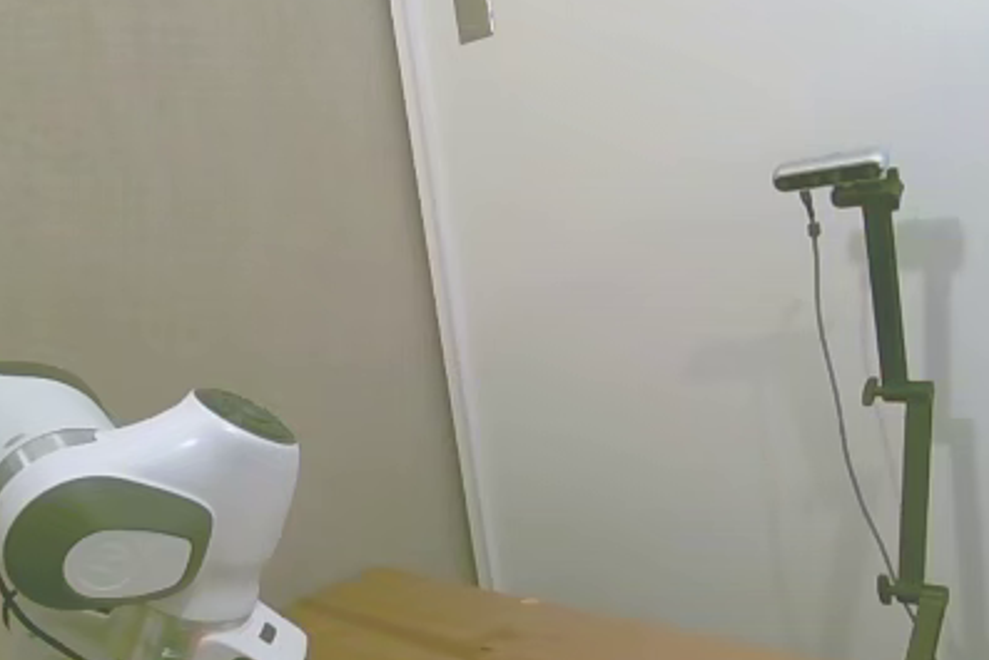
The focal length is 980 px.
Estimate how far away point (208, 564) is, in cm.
59.9
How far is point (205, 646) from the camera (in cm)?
62.2
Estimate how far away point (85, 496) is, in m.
0.523
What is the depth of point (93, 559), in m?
0.531
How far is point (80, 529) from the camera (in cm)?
52.0
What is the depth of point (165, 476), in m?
0.559
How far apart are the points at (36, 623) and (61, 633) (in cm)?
1.7
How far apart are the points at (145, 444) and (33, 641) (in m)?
0.181
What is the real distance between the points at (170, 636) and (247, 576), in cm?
5.9
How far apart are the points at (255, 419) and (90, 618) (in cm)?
18.6
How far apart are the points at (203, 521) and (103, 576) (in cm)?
6.1
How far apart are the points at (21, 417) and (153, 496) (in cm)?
9.9
